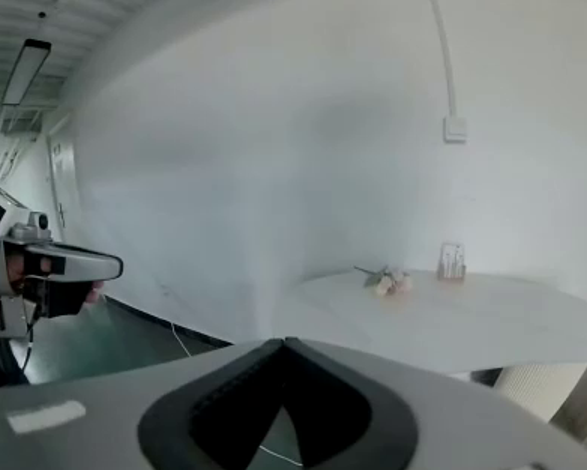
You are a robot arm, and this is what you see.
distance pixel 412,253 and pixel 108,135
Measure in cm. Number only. 217.3
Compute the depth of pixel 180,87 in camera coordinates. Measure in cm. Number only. 105.8
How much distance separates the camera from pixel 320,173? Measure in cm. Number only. 94.9
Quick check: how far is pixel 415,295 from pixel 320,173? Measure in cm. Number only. 60.9
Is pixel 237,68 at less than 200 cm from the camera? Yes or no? yes
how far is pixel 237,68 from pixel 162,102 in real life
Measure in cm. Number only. 55.6
